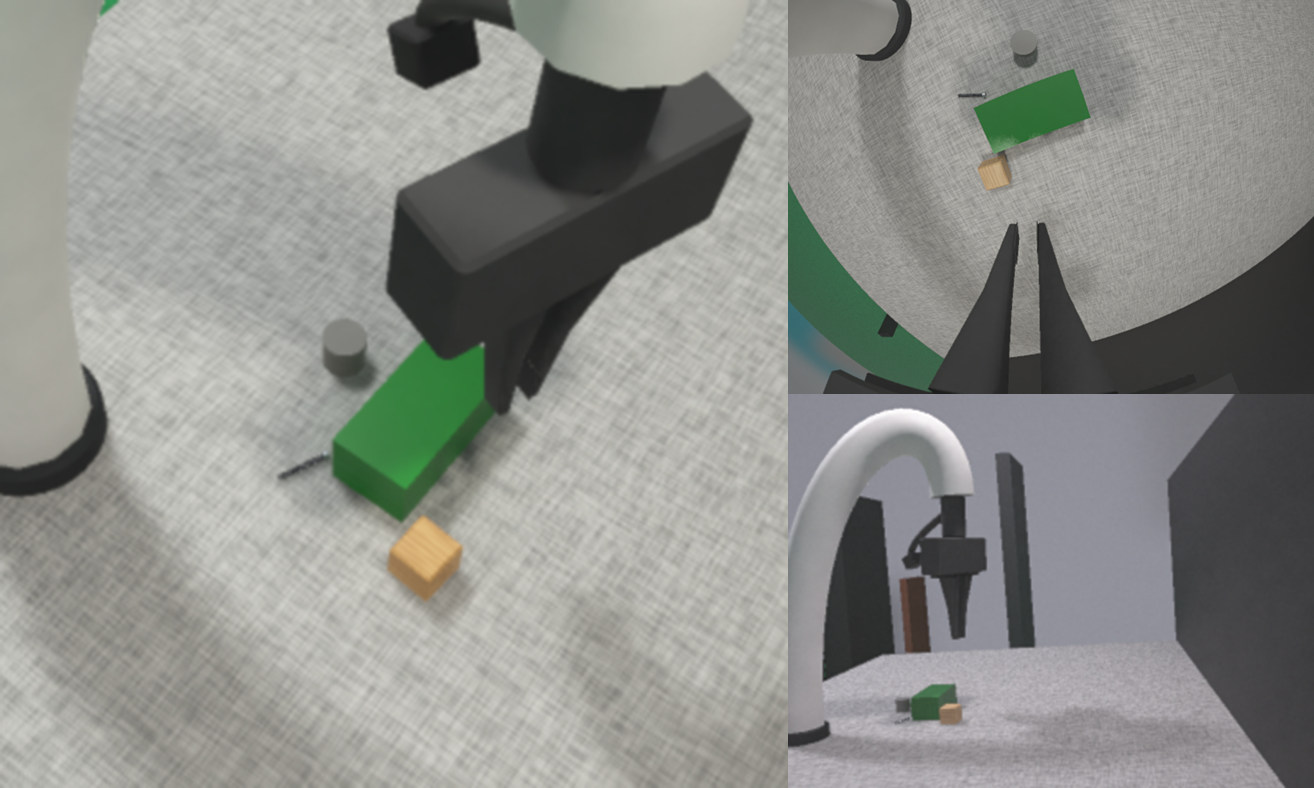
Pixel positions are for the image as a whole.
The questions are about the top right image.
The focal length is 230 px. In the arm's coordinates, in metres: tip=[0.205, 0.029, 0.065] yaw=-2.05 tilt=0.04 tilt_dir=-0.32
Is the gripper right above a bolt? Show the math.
Bolt: at (973, 94)
Spot straight below the gripper: (1032, 163)
Error right in the image ≈ -0.063 m
Error up in the image ≈ 0.084 m
Image right, in the arm's axes = (cos(yaw), sin(yaw)) = (cos(-2.05), sin(-2.05)) = (-0.461, -0.887)
Image up, in the arm's axes = (-sin(yaw), cos(yaw)) = (0.887, -0.461)
Move = error right * image right + error up * image up = -0.063 * (-0.461, -0.887) + 0.084 * (0.887, -0.461) = (0.104, 0.017) m
New position = tip + move = (0.205, 0.029) + (0.104, 0.017) = (0.309, 0.046) m
Length of the move = sqrt(0.104^2 + 0.017^2) = 0.105 m
Lined up (within 0.02 m)? 0.105 >= 0.02, so no
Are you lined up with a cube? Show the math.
Cube: at (994, 173)
Spot straight below the gripper: (1032, 163)
Error right in the image ≈ -0.041 m
Error up in the image ≈ 0.000 m
Image right, in the arm's axes = (cos(yaw), sin(yaw)) = (cos(-2.05), sin(-2.05)) = (-0.461, -0.887)
Image up, in the arm's axes = (-sin(yaw), cos(yaw)) = (0.887, -0.461)
Move = error right * image right + error up * image up = -0.041 * (-0.461, -0.887) + 0.000 * (0.887, -0.461) = (0.019, 0.036) m
New position = tip + move = (0.205, 0.029) + (0.019, 0.036) = (0.224, 0.065) m
Length of the move = sqrt(0.019^2 + 0.036^2) = 0.041 m
Lined up (within 0.02 m)? 0.041 >= 0.02, so no
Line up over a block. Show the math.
Block: at (1033, 110)
Spot straight below the gripper: (1032, 163)
Error right in the image ≈ 0.004 m
Error up in the image ≈ 0.066 m
Image right, in the arm's axes = (cos(yaw), sin(yaw)) = (cos(-2.05), sin(-2.05)) = (-0.461, -0.887)
Image up, in the arm's axes = (-sin(yaw), cos(yaw)) = (0.887, -0.461)
Move = error right * image right + error up * image up = 0.004 * (-0.461, -0.887) + 0.066 * (0.887, -0.461) = (0.057, -0.034) m
New position = tip + move = (0.205, 0.029) + (0.057, -0.034) = (0.262, -0.005) m
Length of the move = sqrt(0.057^2 + (-0.034)^2) = 0.066 m
Lined up already (within 0.02 m)? 0.066 >= 0.02, so no
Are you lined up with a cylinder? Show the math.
Cylinder: at (1023, 43)
Spot straight below the gripper: (1032, 163)
Error right in the image ≈ -0.003 m
Error up in the image ≈ 0.134 m
Image right, in the arm's axes = (cos(yaw), sin(yaw)) = (cos(-2.05), sin(-2.05)) = (-0.461, -0.887)
Image up, in the arm's axes = (-sin(yaw), cos(yaw)) = (0.887, -0.461)
Move = error right * image right + error up * image up = -0.003 * (-0.461, -0.887) + 0.134 * (0.887, -0.461) = (0.120, -0.059) m
New position = tip + move = (0.205, 0.029) + (0.120, -0.059) = (0.325, -0.030) m
Length of the move = sqrt(0.120^2 + (-0.059)^2) = 0.134 m
Lined up (within 0.02 m)? 0.134 >= 0.02, so no
